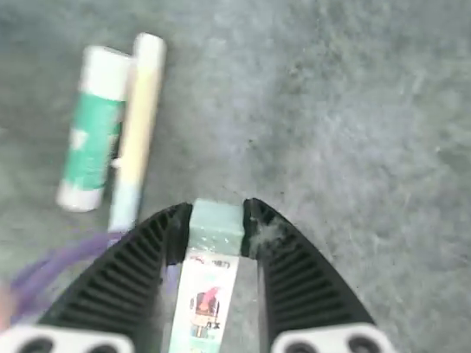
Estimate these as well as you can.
The green glue stick at <92, 137> sits 7 inches from the camera.
The physical length of the cream pen at <138, 124> comes to roughly 4 inches.
Going straight from the teal labelled stick at <210, 274> to the grey desk at <370, 72> covers 5 inches.
The distance between the lens and the grey desk at <370, 72> is 7 inches.
